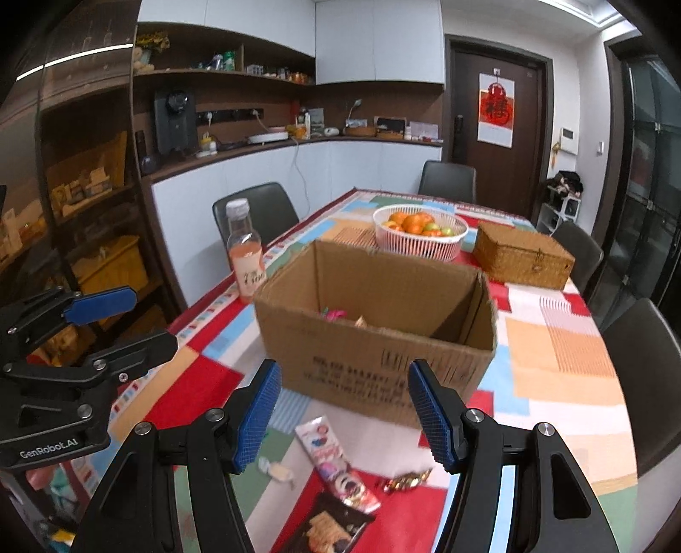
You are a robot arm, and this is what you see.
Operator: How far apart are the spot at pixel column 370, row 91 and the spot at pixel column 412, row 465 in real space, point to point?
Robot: About 247.8 centimeters.
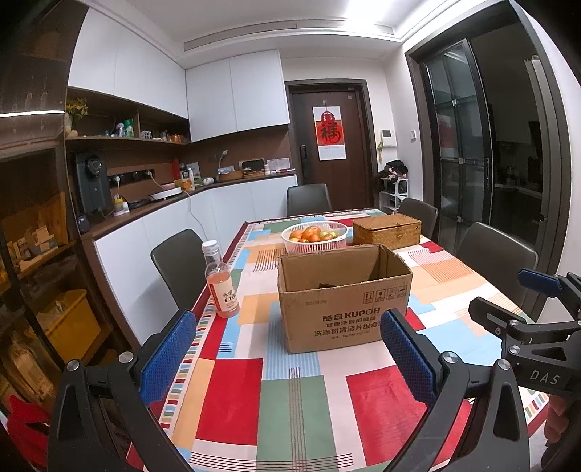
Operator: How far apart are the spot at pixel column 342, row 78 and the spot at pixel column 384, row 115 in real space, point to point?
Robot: About 66.4 centimeters.
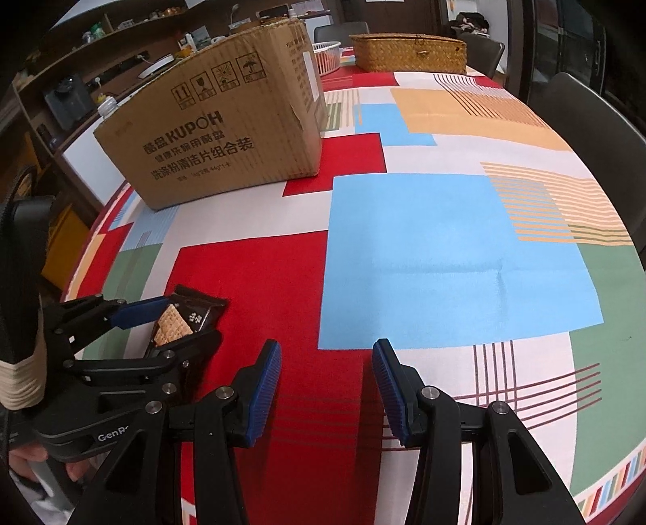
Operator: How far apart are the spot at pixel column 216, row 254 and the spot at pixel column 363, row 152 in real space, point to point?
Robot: About 17.8 centimeters.
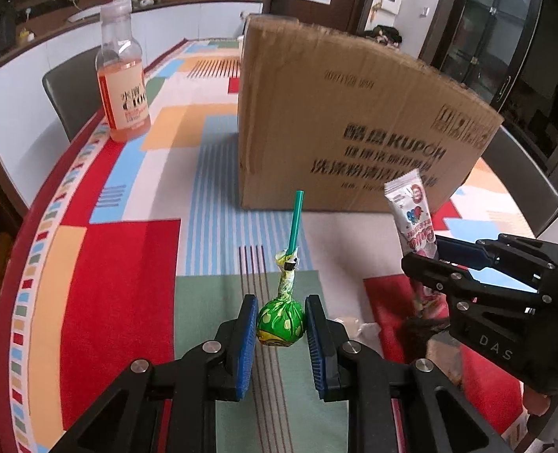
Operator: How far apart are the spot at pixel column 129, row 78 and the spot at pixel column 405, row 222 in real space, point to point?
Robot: About 32.2 centimeters.
